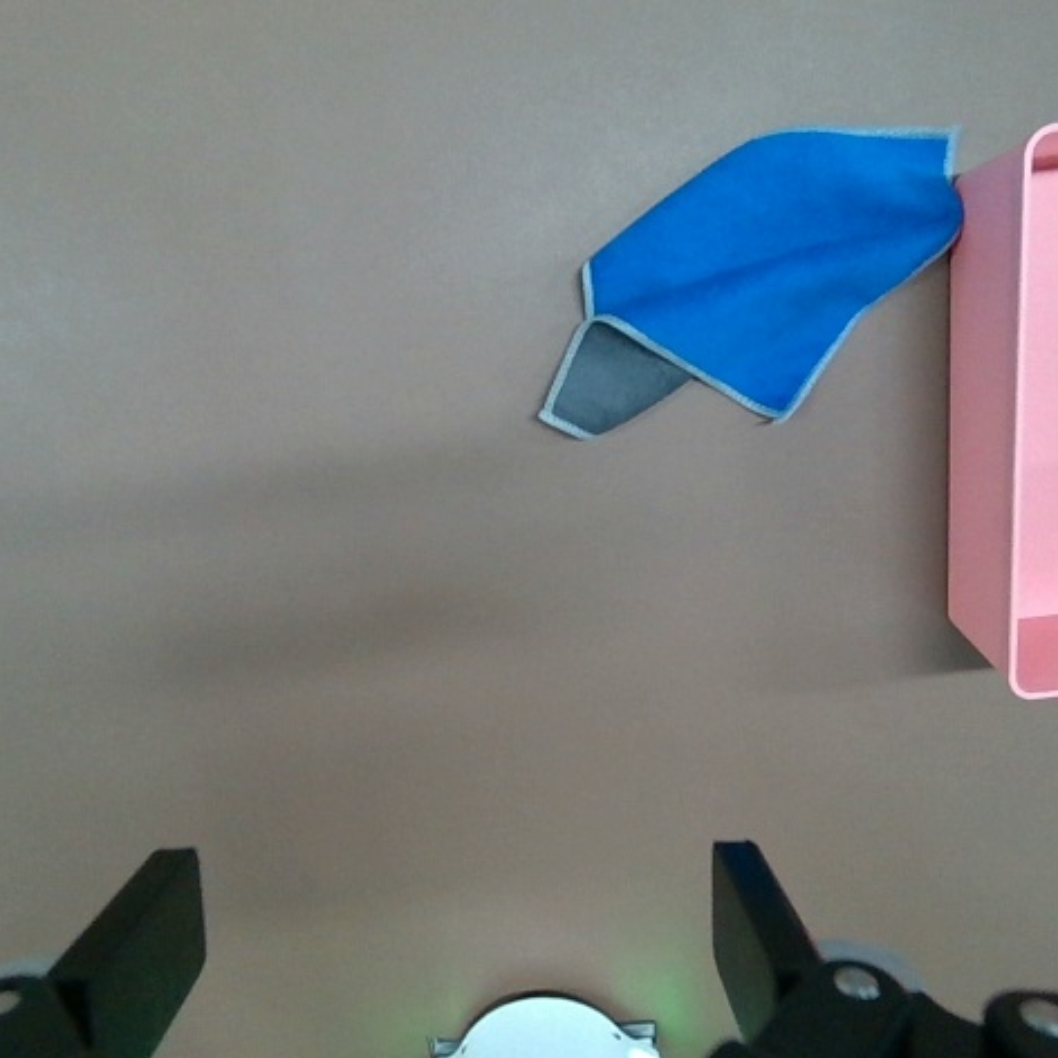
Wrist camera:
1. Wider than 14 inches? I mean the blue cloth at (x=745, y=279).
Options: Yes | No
No
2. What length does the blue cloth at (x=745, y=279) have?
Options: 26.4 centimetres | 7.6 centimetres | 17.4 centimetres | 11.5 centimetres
26.4 centimetres
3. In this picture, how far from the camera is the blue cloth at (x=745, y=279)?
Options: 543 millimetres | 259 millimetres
543 millimetres
